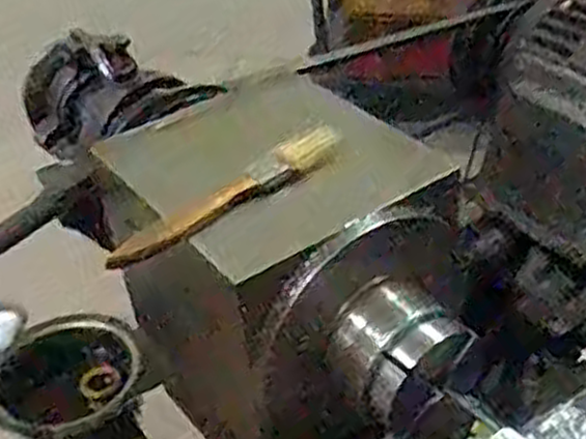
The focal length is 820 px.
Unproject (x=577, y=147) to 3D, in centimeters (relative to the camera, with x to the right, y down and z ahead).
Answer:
(21.3, -5.4, 60.4)

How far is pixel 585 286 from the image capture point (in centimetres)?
62.4

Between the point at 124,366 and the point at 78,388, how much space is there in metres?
0.04

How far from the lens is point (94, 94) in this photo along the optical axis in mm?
712

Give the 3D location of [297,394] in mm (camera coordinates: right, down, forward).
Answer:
(3, 107, 500)

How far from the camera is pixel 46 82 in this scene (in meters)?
0.69

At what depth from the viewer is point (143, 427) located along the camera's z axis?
70.5cm

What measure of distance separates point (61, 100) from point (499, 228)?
380 mm

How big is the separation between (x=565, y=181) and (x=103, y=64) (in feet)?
1.23

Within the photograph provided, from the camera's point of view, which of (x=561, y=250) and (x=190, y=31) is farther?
(x=190, y=31)

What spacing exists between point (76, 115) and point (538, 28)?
0.40m

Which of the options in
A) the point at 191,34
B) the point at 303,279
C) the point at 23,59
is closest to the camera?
the point at 303,279

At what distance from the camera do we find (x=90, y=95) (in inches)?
28.03

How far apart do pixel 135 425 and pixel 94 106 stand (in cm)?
27.6

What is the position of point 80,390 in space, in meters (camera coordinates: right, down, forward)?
(-0.181, 0.146, 0.709)

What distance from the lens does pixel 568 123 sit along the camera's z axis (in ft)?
1.98

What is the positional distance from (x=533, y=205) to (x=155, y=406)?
1.174 feet

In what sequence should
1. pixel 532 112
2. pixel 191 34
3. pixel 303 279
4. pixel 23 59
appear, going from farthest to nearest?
pixel 191 34
pixel 23 59
pixel 532 112
pixel 303 279

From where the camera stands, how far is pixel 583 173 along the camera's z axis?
603 mm

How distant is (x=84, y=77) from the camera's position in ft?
2.30

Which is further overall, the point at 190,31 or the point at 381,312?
the point at 190,31

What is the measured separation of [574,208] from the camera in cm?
60.7

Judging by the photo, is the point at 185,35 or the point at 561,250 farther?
the point at 185,35
